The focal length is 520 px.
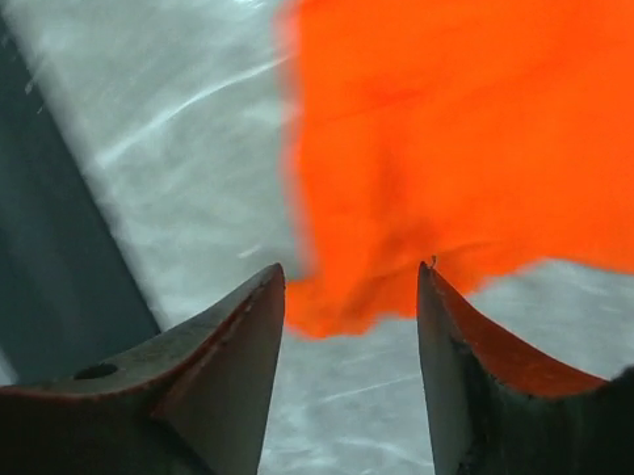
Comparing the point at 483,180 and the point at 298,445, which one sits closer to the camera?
the point at 483,180

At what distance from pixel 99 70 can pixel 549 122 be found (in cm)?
23.8

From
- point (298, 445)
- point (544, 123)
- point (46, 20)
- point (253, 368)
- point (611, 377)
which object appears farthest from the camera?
point (298, 445)

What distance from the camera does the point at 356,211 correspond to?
0.288m

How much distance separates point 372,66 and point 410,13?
0.031 meters

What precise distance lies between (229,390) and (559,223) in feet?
0.764

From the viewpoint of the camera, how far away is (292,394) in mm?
349

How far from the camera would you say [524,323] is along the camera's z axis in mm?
302

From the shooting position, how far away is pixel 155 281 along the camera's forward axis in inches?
13.01

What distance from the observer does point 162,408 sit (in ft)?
0.214

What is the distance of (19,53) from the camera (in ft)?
0.937

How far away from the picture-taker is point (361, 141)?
0.880 ft

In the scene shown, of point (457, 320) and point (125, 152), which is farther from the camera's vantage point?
point (125, 152)

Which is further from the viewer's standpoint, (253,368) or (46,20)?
(46,20)

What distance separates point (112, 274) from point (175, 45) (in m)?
0.146

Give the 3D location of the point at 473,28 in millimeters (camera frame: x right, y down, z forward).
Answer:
(75, -101, 237)

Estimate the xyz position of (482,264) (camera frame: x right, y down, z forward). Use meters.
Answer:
(0.095, 0.015, 0.289)

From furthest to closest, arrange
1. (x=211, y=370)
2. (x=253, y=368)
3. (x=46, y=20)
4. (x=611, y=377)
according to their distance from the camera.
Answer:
1. (x=611, y=377)
2. (x=46, y=20)
3. (x=253, y=368)
4. (x=211, y=370)

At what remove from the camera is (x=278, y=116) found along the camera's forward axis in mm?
276

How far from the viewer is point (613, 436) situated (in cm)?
3.4

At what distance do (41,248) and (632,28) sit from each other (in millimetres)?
349

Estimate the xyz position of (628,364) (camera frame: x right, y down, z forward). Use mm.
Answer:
(191, 78, 302)

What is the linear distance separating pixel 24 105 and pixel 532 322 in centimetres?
31.5
